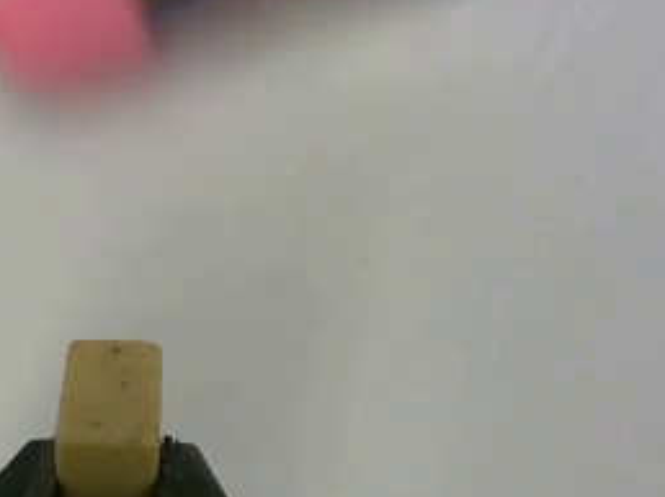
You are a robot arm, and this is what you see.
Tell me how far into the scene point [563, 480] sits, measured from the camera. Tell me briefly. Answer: 29.2 centimetres, roughly.
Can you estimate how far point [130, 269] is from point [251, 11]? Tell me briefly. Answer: Looks like 7.6 centimetres.
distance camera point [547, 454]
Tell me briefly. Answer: That's 29.1 centimetres.
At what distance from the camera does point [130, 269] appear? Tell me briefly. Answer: 28.0 centimetres or so.
